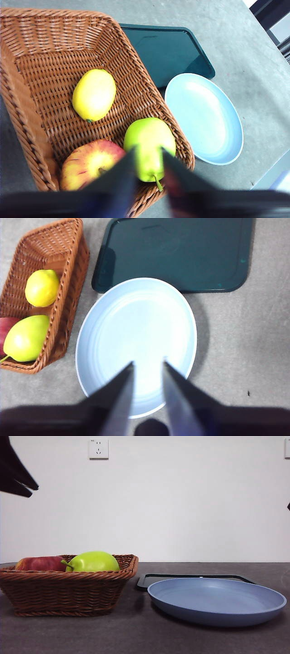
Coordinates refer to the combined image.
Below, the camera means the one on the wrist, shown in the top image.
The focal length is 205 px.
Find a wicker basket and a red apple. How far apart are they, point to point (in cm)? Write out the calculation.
Wicker basket: at (27, 136), depth ≈ 20.6 cm
Red apple: at (88, 164), depth ≈ 21.1 cm
Offset in the image plane ≈ 6.6 cm
Depth offset = 21.1 - 20.6 = 0.5 cm
Total distance = sqrt(offset in the image plane^2 + depth offset^2) = sqrt(6.6^2 + 0.5^2) = 6.6 cm
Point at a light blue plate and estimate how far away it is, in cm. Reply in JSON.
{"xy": [204, 118], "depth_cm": 43.9}
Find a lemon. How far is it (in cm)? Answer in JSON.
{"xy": [93, 94], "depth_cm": 26.6}
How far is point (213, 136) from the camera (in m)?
0.428
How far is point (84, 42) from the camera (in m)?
0.354
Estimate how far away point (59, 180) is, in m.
0.216
